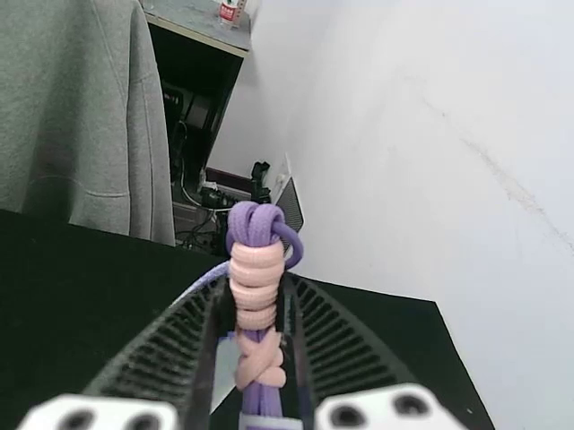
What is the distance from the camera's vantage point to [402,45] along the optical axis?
3.085 ft

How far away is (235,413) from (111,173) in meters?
0.471

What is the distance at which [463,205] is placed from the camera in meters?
0.678

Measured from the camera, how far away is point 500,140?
0.627 metres

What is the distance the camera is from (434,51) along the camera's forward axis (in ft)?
2.693

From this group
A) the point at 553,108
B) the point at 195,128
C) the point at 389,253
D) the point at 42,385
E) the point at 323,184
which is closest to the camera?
the point at 42,385

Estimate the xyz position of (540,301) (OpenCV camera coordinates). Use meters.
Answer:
(0.329, 0.115, 0.519)

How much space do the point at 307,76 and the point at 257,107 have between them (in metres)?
0.323

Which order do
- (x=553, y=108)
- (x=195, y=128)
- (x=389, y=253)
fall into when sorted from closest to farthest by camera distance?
(x=553, y=108) → (x=389, y=253) → (x=195, y=128)

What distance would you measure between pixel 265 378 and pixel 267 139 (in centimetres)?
171.3

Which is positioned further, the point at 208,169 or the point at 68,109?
the point at 208,169

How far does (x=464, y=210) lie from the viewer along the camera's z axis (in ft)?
2.210

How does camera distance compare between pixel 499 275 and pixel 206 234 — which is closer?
pixel 499 275

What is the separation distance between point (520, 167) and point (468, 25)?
31.5cm

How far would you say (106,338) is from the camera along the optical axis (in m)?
0.420

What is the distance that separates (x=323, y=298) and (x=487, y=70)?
27.51 inches

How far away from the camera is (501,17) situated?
0.663 m

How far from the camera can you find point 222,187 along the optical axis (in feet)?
6.192

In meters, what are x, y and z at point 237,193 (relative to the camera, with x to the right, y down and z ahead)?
(-0.207, -0.085, 1.879)

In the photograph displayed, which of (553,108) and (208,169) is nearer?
(553,108)

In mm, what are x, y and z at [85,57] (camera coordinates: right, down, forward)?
(-291, -228, 607)

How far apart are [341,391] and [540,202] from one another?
0.571 meters

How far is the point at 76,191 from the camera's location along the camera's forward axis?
732 mm
